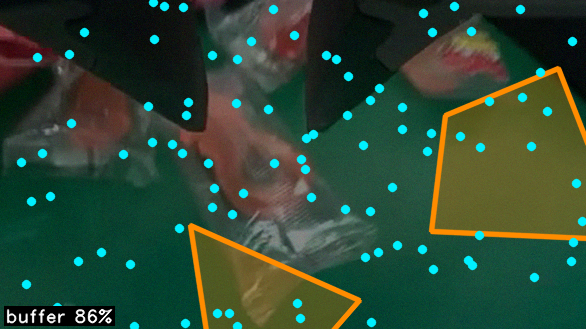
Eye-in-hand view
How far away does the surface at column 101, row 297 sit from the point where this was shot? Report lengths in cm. ~11.8 cm
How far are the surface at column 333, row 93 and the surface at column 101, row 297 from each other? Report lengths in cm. ~8.0 cm
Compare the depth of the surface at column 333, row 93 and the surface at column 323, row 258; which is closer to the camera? the surface at column 333, row 93
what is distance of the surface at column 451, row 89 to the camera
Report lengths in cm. ~15.5 cm
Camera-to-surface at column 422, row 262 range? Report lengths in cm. ~12.6 cm
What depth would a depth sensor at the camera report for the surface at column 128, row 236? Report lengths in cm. ~12.7 cm
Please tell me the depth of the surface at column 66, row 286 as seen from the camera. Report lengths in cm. ~11.9 cm
